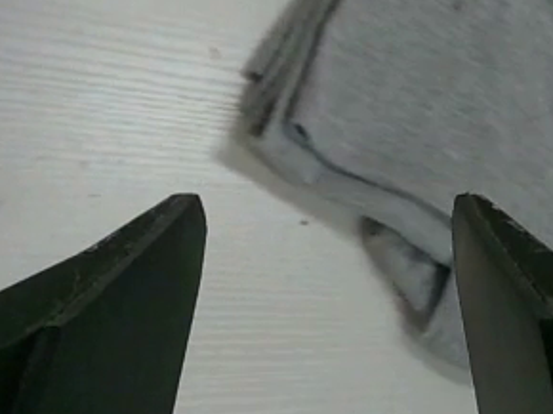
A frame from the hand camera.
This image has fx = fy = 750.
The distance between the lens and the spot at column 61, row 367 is 3.3 in.
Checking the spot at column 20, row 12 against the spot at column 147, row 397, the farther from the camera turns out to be the spot at column 20, row 12.
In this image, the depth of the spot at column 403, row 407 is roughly 12.3 in.
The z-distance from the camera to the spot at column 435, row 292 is 12.5 in.
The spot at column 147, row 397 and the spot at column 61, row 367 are 1.4 in apart.
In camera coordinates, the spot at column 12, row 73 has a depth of 9.5 in.
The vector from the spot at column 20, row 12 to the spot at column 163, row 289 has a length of 6.1 in.
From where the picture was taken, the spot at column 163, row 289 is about 4.9 in away.
